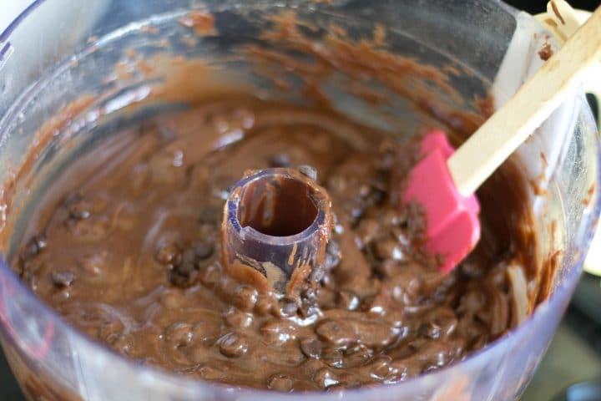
| the pink silicone spatula head @ (x=443, y=204) depth from viewpoint | 404 mm |
| the center spindle depth from viewpoint | 412 mm |
| lens-to-hole in center column distance | 407 mm |
| the spot at pixel (x=151, y=139) range from camera | 442 mm |
| camera depth of the spot at pixel (x=69, y=170) | 430 mm |
| the spot at pixel (x=22, y=258) distance to camera | 402 mm |
